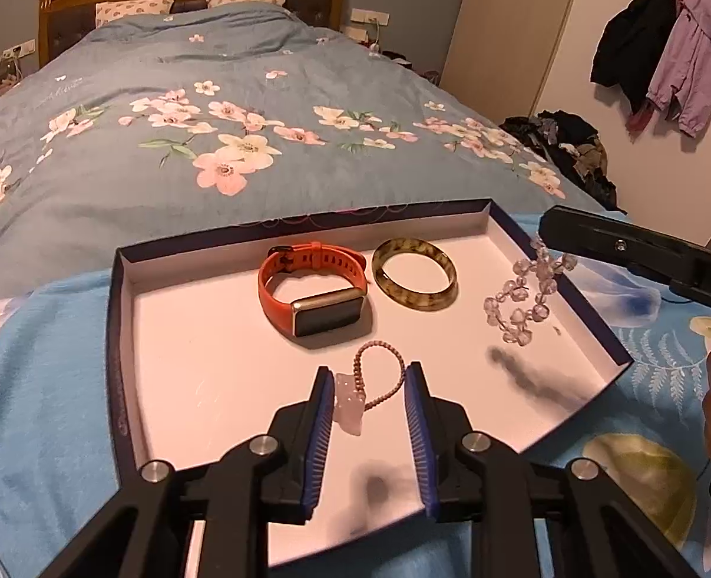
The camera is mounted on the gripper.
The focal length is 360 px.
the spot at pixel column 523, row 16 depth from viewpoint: 1.482 m
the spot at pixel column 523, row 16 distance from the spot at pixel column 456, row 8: 0.622 m
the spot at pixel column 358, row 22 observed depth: 1.820 m
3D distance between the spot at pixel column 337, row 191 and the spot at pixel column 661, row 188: 1.516 m
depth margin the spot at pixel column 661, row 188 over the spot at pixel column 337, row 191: 0.654 m
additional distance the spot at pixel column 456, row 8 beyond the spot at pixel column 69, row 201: 1.571 m
